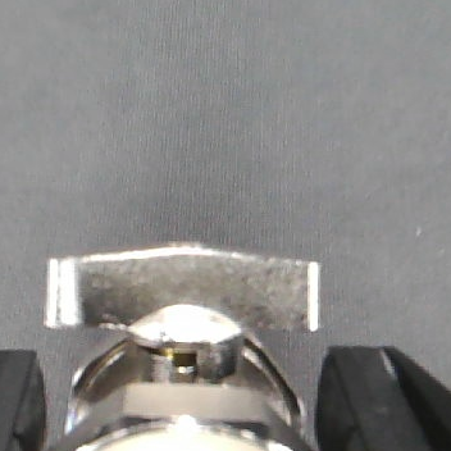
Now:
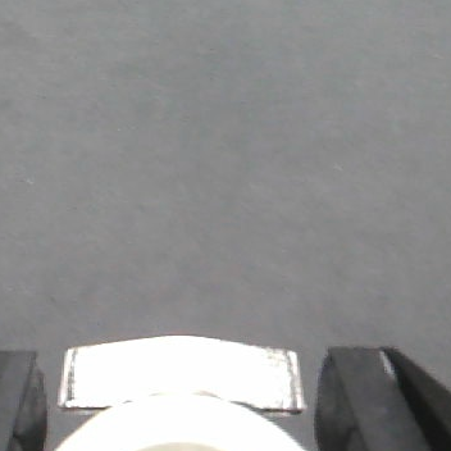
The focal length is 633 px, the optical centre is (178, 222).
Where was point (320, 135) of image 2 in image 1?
[357, 29]
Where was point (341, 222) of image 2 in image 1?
[375, 179]
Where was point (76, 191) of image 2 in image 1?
[12, 126]
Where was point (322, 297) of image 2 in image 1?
[340, 302]
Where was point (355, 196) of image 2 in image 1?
[397, 136]
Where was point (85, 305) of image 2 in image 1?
[25, 314]
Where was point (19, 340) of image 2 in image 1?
out of view
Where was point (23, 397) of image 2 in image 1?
on the gripper
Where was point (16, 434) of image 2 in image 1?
on the gripper
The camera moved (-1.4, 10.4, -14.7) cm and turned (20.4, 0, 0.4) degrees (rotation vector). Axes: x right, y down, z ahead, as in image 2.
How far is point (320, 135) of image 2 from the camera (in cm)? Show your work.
Match in image 1: (357, 29)
Lens distortion: small
Without the rotation = (357, 29) rotated by (-20.4, 0, -0.4) degrees = (349, 259)
Parallax in y = 259 - 135 = 124 px
Pixels from centre = 259 - 222 = 37 px
Depth = (focal length * move down - pixels from centre * move ahead) / parallax = (633 * 10.4 - 37 * (-14.7)) / 124 = (6583.2 - (-543.9)) / 124 = 7127.1 / 124 = 57.5 cm
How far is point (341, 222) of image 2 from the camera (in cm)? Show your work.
Match in image 1: (375, 179)
Lens distortion: small
Without the rotation = (375, 179) rotated by (-20.4, 0, -0.4) degrees = (383, 408)
Parallax in y = 408 - 222 = 186 px
Pixels from centre = 408 - 222 = 186 px
Depth = (focal length * move down - pixels from centre * move ahead) / parallax = (633 * 10.4 - 186 * (-14.7)) / 186 = (6583.2 - (-2734.2)) / 186 = 9317.4 / 186 = 50.1 cm
